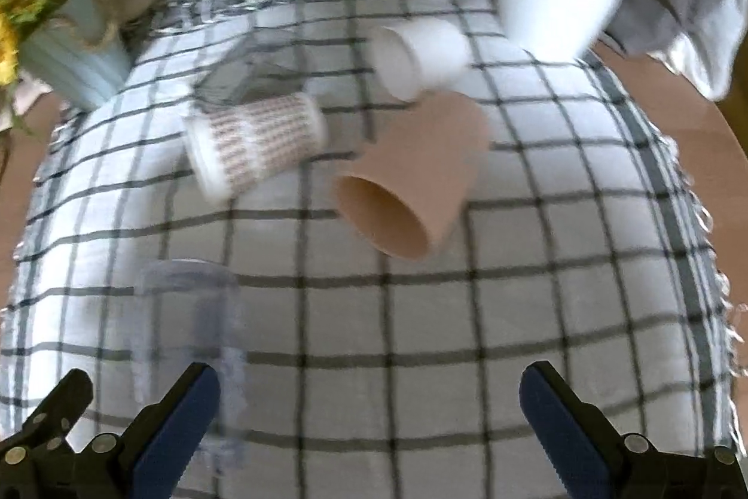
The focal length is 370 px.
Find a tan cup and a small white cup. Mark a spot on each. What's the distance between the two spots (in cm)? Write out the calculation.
Tan cup: at (401, 195), depth ≈ 18.4 cm
Small white cup: at (415, 57), depth ≈ 24.3 cm
Difference across the image ≈ 11.9 cm
Depth difference = 24.3 - 18.4 = 5.9 cm
Total distance = √(difference across the image² + depth difference²) = √(11.9² + 5.9²) = 13.3 cm
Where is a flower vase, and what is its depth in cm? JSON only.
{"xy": [89, 46], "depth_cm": 27.3}
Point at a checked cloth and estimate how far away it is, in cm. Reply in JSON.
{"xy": [391, 451], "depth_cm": 20.1}
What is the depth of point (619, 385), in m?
0.198
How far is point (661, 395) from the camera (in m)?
0.189
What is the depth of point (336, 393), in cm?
21.7
